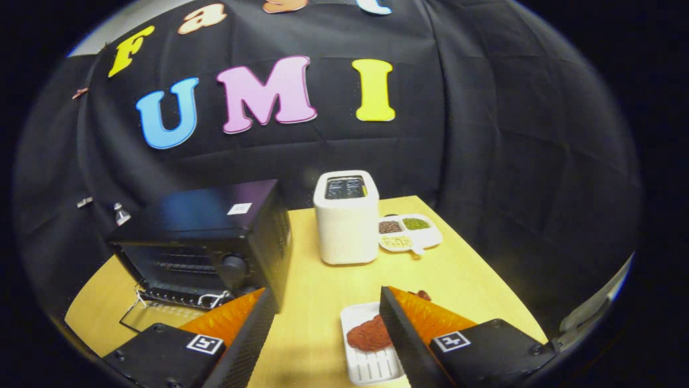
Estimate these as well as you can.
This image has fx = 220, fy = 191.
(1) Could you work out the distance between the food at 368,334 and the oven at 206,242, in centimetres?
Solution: approx 23.7 cm
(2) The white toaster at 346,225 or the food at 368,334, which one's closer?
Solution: Pretty sure it's the food.
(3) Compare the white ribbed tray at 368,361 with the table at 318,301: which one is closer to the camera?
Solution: It looks like the white ribbed tray is nearer.
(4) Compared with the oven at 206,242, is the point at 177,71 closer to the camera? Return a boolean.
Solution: false
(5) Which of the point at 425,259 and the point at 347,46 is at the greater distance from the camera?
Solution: I'd go with the point at 347,46.
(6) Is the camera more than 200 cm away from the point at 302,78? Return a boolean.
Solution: false
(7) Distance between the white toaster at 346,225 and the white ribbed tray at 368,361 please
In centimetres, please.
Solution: They're about 26.0 cm apart.
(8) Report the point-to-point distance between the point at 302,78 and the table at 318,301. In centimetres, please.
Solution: My estimate is 79.6 cm.
